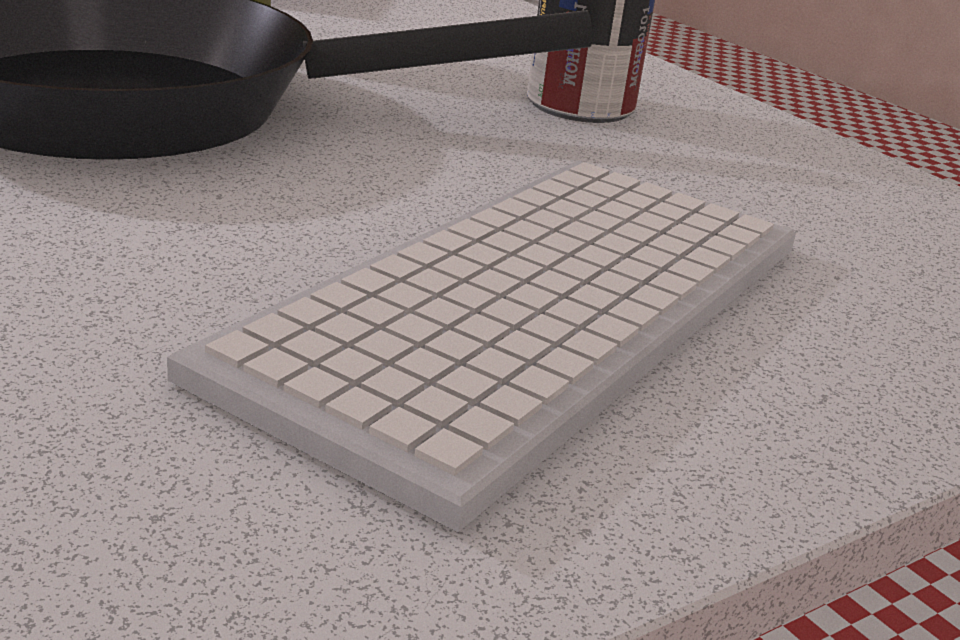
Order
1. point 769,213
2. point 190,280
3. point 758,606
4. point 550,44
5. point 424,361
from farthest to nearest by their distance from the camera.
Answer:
point 550,44
point 769,213
point 190,280
point 424,361
point 758,606

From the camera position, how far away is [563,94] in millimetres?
736

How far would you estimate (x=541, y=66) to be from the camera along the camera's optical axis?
741mm

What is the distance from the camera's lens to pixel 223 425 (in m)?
0.40

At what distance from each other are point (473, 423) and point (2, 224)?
0.27 meters

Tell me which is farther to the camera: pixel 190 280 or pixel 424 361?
pixel 190 280

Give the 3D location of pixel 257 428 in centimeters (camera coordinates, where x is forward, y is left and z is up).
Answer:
(40.1, 7.8, -3.8)

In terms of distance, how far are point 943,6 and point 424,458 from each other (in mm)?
3962

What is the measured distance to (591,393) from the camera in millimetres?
420

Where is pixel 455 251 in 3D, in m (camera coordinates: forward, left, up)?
(0.510, 0.011, 0.031)

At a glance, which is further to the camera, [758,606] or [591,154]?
[591,154]

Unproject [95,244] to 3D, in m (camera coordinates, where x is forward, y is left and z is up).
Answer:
(0.513, 0.172, 0.034)

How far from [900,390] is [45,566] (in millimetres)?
336

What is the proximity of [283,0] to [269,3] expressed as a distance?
141mm

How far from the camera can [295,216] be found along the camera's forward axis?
1.848 ft

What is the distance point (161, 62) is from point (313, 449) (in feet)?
1.46

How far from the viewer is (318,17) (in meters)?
0.91

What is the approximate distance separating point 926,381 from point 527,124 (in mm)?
327

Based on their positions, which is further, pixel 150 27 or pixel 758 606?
pixel 150 27

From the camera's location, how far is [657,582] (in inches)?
13.84

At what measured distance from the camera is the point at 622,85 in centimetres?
73.6

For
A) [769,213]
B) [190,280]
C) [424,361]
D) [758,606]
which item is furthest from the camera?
[769,213]

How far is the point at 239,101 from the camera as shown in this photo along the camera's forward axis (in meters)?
0.61
